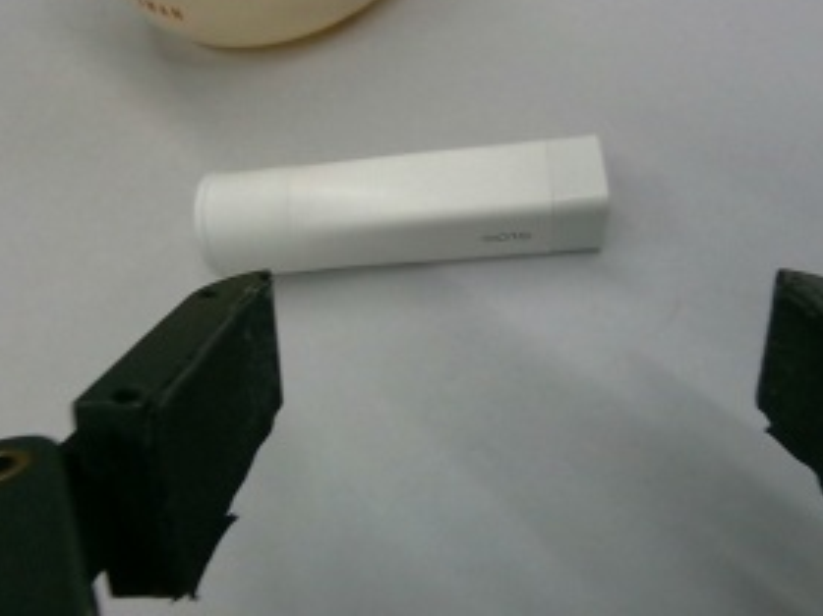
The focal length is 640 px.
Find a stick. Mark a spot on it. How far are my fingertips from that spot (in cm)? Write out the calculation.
Where the fingertips would meet: pixel (512, 299), depth ~ 11.2 cm
Stick: pixel (408, 204), depth ~ 13.4 cm
Ahead = object depth - fingertip depth = 13.4 - 11.2 = 2.2 cm
Right of the fingertips ~ -2.0 cm
Down from the fingertips ~ -1.8 cm
Straight-line distance = sqrt(ahead**2 + right**2 + down**2) = sqrt(2.2**2 + (-2.0)**2 + (-1.8)**2) = 3.5 cm
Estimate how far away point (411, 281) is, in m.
0.146
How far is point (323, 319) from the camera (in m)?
0.144
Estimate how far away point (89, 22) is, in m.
0.219
